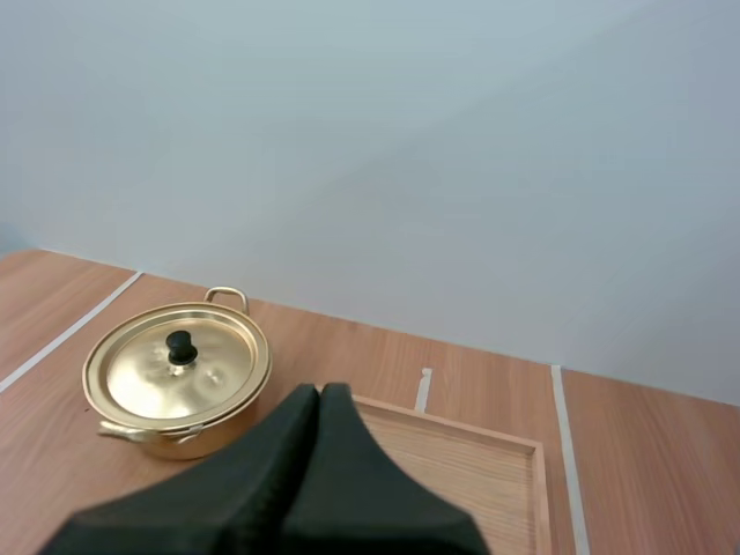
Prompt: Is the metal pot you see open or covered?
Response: Covered with its lid

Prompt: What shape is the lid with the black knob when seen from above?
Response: Round

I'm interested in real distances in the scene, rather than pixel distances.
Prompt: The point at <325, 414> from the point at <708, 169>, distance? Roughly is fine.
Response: 48 cm

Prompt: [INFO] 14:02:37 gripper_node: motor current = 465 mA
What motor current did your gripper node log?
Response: The gripper node logged a motor current of 465 mA.

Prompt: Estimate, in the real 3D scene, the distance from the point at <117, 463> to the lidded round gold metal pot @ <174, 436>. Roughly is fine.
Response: 10 cm

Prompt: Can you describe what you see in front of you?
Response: A wooden table with strips of pale tape stands against a plain light wall. A shiny gold pot with a black knob sits on the left, and a shallow wooden tray lies near the middle. Dark gripper fingers cover part of the tray at the bottom of the view.

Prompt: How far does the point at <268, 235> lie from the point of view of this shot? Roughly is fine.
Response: 58 cm

